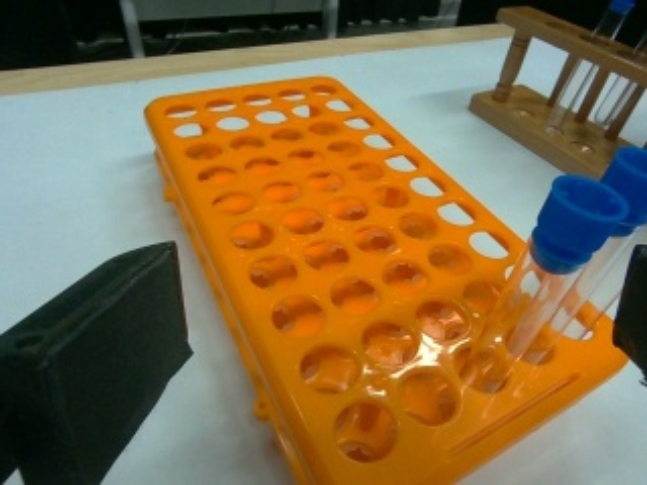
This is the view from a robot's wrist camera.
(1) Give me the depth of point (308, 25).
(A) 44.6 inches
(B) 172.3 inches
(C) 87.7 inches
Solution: (C) 87.7 inches
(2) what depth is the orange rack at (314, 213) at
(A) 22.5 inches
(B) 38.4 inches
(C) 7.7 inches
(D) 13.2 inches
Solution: (C) 7.7 inches
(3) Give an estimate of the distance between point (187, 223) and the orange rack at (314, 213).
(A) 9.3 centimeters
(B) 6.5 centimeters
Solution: (B) 6.5 centimeters
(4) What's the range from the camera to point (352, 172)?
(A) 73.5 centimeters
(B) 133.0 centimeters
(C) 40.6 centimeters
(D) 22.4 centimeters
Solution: (D) 22.4 centimeters
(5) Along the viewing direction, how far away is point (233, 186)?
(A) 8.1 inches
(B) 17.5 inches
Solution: (A) 8.1 inches
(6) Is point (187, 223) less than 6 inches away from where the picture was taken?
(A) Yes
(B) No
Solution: (B) No
